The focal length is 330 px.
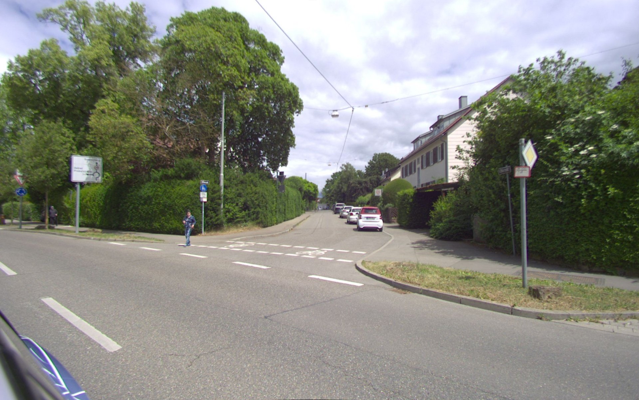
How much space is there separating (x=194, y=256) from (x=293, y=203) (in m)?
25.7

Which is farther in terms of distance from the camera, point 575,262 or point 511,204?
point 511,204

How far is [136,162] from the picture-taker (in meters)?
25.4

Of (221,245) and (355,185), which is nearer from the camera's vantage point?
(221,245)

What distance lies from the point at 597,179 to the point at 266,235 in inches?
562

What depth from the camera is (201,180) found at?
19559 mm

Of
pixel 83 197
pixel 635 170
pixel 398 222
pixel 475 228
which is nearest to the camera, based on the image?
pixel 635 170

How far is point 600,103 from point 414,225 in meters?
13.6

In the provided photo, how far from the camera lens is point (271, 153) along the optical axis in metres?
25.5

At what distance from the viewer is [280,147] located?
1055 inches

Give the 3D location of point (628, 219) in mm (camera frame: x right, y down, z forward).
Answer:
(7220, 468, 7646)

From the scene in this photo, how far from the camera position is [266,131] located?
28.4 metres

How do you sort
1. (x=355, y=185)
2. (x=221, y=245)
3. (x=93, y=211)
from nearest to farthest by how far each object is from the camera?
(x=221, y=245), (x=93, y=211), (x=355, y=185)

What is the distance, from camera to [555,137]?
9027 mm

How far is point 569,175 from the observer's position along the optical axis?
27.5 feet

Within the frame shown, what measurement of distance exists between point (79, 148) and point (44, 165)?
31.3ft

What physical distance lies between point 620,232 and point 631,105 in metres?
3.12

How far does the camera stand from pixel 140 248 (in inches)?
529

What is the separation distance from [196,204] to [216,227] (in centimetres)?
183

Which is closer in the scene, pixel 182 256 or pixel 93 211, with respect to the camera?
pixel 182 256

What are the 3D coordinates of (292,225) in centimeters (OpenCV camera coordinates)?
(-185, 215, 2743)

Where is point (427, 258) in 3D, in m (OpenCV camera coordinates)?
(3.48, 1.79, 10.20)

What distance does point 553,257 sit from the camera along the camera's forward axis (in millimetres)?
9207
